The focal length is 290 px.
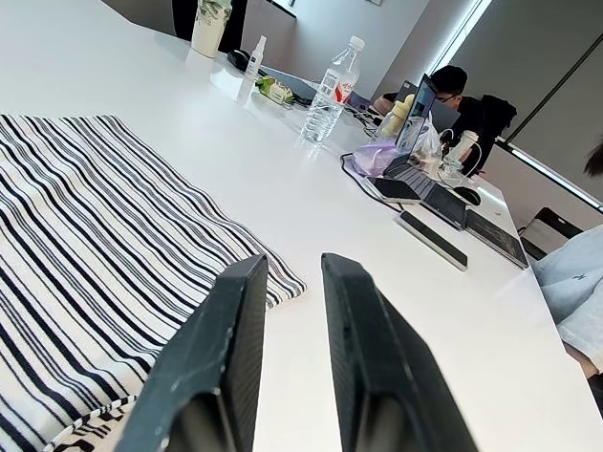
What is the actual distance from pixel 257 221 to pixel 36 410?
0.800 ft

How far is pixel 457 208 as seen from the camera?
79.0 centimetres

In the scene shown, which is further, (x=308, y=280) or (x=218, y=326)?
(x=308, y=280)

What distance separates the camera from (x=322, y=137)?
0.71 meters

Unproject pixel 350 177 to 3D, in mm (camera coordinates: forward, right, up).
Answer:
(626, 104, 103)

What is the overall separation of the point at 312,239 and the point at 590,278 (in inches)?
24.15

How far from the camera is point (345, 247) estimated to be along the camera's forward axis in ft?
1.29

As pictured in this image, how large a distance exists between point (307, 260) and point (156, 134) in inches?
10.23

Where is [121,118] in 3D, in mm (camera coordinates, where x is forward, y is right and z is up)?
(380, -231, 138)

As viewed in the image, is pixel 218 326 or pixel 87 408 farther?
pixel 87 408

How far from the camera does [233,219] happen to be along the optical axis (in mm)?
324

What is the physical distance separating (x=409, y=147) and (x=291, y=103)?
35.8 centimetres

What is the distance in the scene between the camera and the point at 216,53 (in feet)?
2.78

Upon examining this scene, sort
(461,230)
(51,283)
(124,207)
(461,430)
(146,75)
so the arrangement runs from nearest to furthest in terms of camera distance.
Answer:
(461,430)
(51,283)
(124,207)
(146,75)
(461,230)

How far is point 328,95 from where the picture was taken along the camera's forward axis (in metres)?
0.68

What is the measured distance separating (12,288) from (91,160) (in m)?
0.16

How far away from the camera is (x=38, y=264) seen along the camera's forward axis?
185 mm

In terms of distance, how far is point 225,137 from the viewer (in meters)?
0.48

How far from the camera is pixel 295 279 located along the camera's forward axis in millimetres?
292

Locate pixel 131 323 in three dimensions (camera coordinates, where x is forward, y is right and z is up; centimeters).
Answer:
(18.3, -10.9, -6.3)

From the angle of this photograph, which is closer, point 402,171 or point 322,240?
point 322,240

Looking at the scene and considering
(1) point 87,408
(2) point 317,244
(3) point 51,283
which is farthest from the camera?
(2) point 317,244

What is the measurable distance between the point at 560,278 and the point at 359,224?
0.58m
